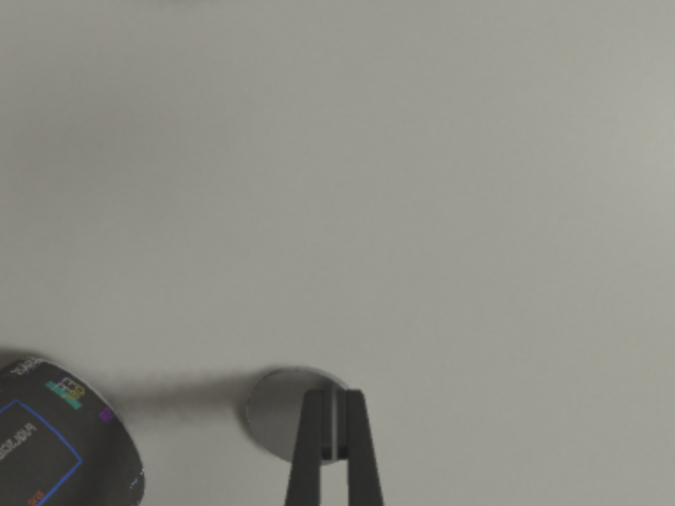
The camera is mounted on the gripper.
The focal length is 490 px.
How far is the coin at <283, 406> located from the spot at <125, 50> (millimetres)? Approximately 83 mm
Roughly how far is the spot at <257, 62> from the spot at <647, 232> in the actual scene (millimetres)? Approximately 83 mm
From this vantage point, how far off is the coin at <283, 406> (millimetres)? Approximately 101 mm
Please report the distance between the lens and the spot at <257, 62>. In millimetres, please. Approximately 86 mm
